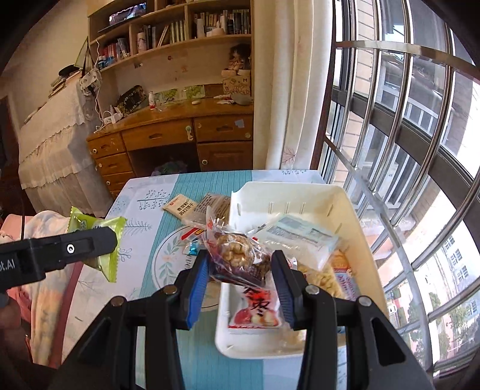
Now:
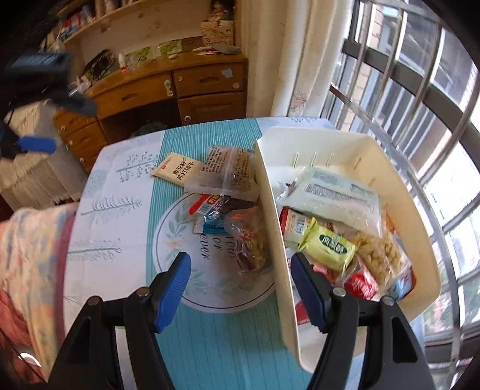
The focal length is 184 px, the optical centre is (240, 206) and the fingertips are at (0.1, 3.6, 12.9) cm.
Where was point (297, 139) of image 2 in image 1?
[271, 191]
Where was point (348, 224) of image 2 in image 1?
[294, 258]
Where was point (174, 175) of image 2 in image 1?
[178, 211]
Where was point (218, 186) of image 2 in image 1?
[204, 223]
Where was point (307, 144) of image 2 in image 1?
[281, 195]
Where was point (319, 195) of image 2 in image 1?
[276, 234]
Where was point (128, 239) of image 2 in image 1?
[137, 250]
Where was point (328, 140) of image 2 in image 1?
[301, 191]
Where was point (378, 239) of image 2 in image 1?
[317, 271]
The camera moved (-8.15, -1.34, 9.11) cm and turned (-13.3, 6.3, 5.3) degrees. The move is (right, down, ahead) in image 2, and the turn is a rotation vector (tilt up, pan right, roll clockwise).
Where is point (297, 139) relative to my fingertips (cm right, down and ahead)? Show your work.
Match in image 1: (271, 191)
Lens distortion: too large to triangulate
Estimated depth ≈ 28.1 cm
Right of the camera ≈ 9.4 cm
Down from the camera ≈ -11.2 cm
From the fingertips = (right, down, depth) − fingertips = (9.4, -11.2, 28.1) − (0.1, 3.6, 12.9) = (9.3, -14.8, 15.2) cm
Between the fingers? no
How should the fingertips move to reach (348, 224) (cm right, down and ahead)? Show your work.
Match in image 1: (294, 258)
Lens distortion: too large to triangulate
Estimated depth ≈ 21.0 cm
Right of the camera ≈ 14.2 cm
Down from the camera ≈ 2.3 cm
From the fingertips = (right, down, depth) − fingertips = (14.2, 2.3, 21.0) − (0.1, 3.6, 12.9) = (14.1, -1.3, 8.1) cm
Between the fingers? no
